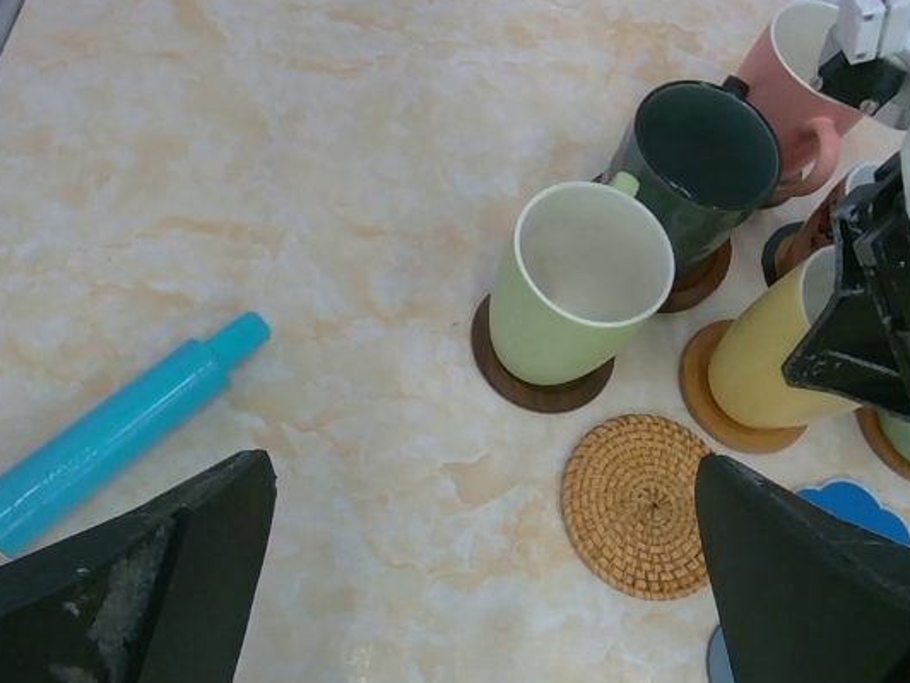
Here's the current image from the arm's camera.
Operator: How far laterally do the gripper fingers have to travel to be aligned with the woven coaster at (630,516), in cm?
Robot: Probably 8.5 cm right.
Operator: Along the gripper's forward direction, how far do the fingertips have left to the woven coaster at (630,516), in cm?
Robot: Roughly 13.0 cm.
